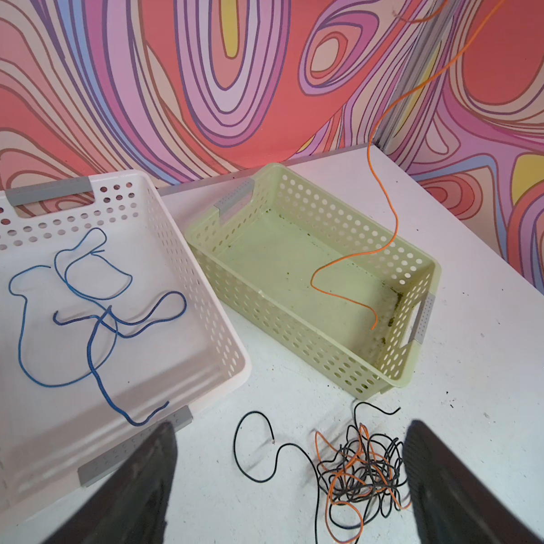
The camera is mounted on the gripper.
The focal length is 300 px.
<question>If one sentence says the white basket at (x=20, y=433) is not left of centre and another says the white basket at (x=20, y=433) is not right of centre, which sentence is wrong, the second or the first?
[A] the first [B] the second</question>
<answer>A</answer>
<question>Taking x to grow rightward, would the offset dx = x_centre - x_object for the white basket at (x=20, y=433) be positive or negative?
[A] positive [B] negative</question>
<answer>A</answer>
